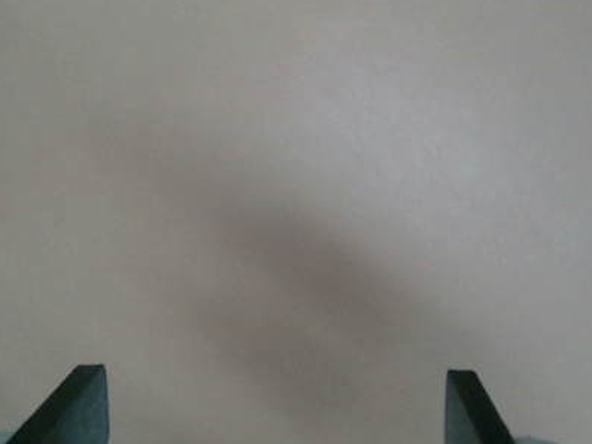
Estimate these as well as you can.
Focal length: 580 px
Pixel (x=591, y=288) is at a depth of 431 millimeters.
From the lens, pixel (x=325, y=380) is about 466 millimeters away.
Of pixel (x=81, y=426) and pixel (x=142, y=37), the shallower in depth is pixel (x=81, y=426).
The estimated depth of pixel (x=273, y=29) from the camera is 448 millimeters.
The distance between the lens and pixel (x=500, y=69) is 426 millimeters.
